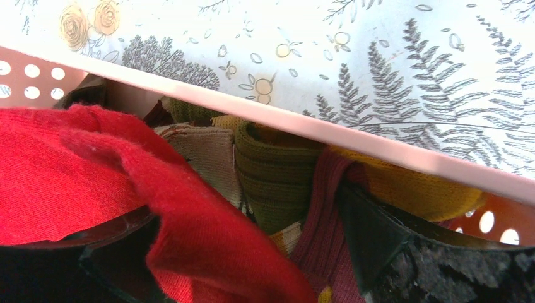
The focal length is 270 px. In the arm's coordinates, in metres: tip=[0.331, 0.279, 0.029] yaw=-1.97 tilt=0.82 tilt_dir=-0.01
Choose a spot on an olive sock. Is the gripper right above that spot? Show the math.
Olive sock: at (277, 177)
Going straight down, the gripper lands at: (268, 188)
Gap right in the image ≈ 0.008 m
Gap up in the image ≈ 0.008 m
Image right, in the arm's axes = (cos(yaw), sin(yaw)) = (cos(-1.97), sin(-1.97)) = (-0.389, -0.921)
Image up, in the arm's axes = (-sin(yaw), cos(yaw)) = (0.921, -0.389)
Move = gap right × image right + gap up × image up = 0.008 × (-0.389, -0.921) + 0.008 × (0.921, -0.389) = (0.004, -0.010) m
New position = tip + move = (0.331, 0.279) + (0.004, -0.010) = (0.335, 0.269) m
Distance to move = √(0.004² + (-0.010)²) = 0.011 m
Lined up (within 0.02 m)? 0.011 < 0.02, so yes
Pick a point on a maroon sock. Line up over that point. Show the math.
Maroon sock: at (329, 233)
Going straight down, the gripper lands at: (268, 188)
Gap right in the image ≈ 0.034 m
Gap up in the image ≈ -0.021 m
Image right, in the arm's axes = (cos(yaw), sin(yaw)) = (cos(-1.97), sin(-1.97)) = (-0.389, -0.921)
Image up, in the arm's axes = (-sin(yaw), cos(yaw)) = (0.921, -0.389)
Move = gap right × image right + gap up × image up = 0.034 × (-0.389, -0.921) + (-0.021) × (0.921, -0.389) = (-0.033, -0.023) m
New position = tip + move = (0.331, 0.279) + (-0.033, -0.023) = (0.298, 0.256) m
Distance to move = √((-0.033)² + (-0.023)²) = 0.040 m
Already lined up (within 0.02 m)? 0.040 ≥ 0.02, so no
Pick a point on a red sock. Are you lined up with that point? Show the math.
Red sock: at (76, 164)
Going straight down, the gripper lands at: (268, 188)
Gap right in the image ≈ -0.074 m
Gap up in the image ≈ 0.018 m
Image right, in the arm's axes = (cos(yaw), sin(yaw)) = (cos(-1.97), sin(-1.97)) = (-0.389, -0.921)
Image up, in the arm's axes = (-sin(yaw), cos(yaw)) = (0.921, -0.389)
Move = gap right × image right + gap up × image up = -0.074 × (-0.389, -0.921) + 0.018 × (0.921, -0.389) = (0.045, 0.061) m
New position = tip + move = (0.331, 0.279) + (0.045, 0.061) = (0.376, 0.340) m
Distance to move = √(0.045² + 0.061²) = 0.076 m
Lined up (within 0.02 m)? 0.076 ≥ 0.02, so no
